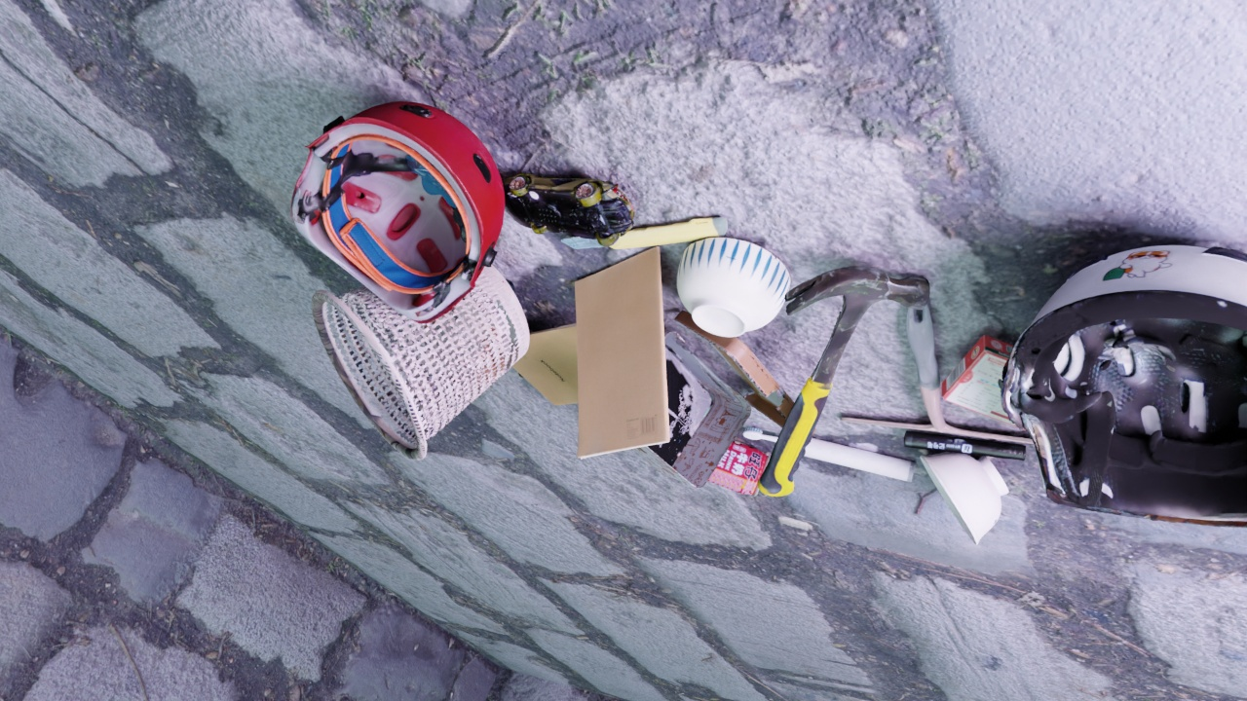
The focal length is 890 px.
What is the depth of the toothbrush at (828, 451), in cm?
115.7
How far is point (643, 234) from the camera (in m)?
0.927
